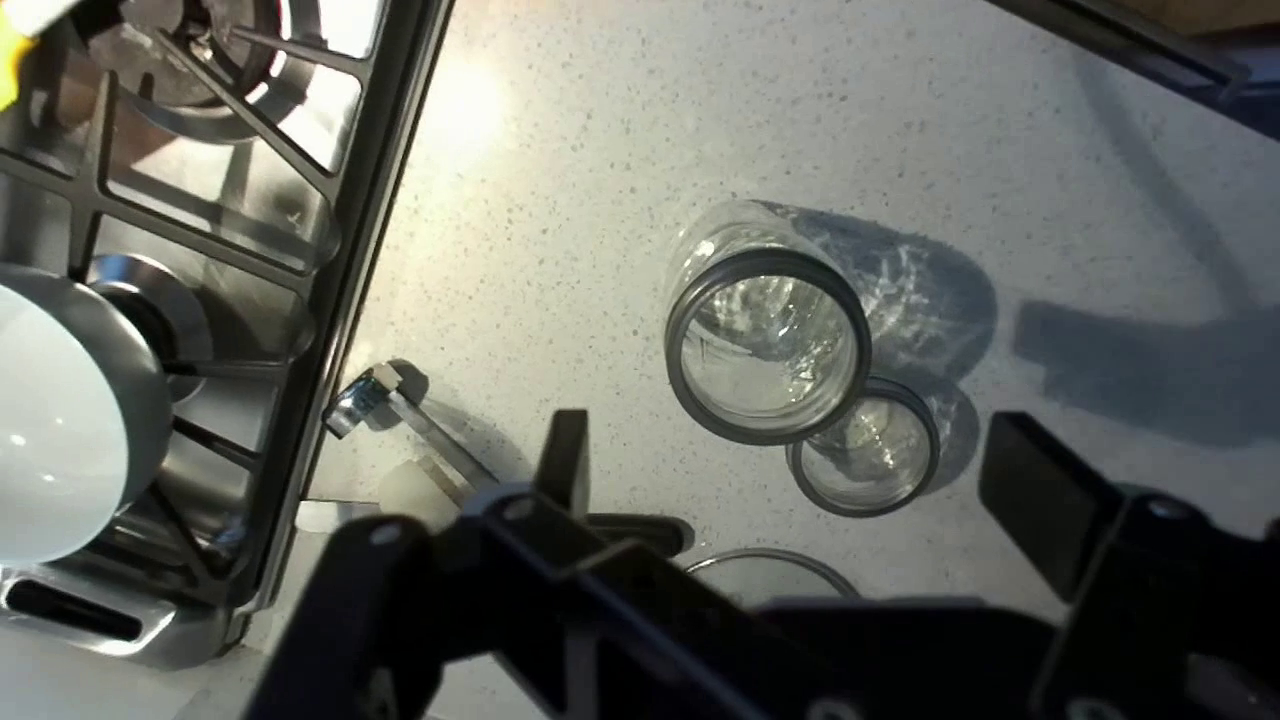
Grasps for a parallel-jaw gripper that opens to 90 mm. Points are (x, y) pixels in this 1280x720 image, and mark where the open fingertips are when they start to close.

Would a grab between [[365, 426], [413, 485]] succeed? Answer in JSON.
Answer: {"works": false, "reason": "finger_hits_object"}

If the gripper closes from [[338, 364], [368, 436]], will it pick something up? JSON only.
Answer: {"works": true}

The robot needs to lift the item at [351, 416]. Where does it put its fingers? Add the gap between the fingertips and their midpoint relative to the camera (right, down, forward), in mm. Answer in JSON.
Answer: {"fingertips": [[342, 369], [392, 413]], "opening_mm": 43, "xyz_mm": [-184, 19, 487]}

